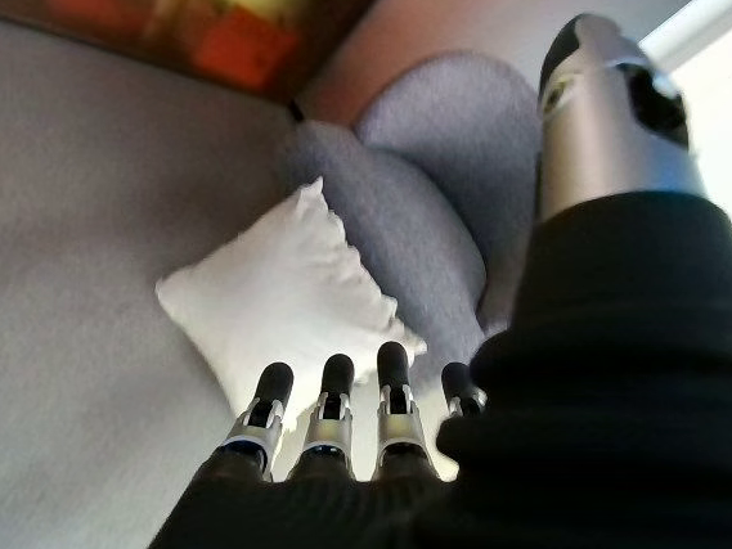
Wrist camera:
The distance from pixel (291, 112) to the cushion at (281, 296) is 1155 mm.
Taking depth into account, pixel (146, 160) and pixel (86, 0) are 401 mm apart.
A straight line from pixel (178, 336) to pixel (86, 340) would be 153 mm long.
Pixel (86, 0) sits 935 mm from the camera.
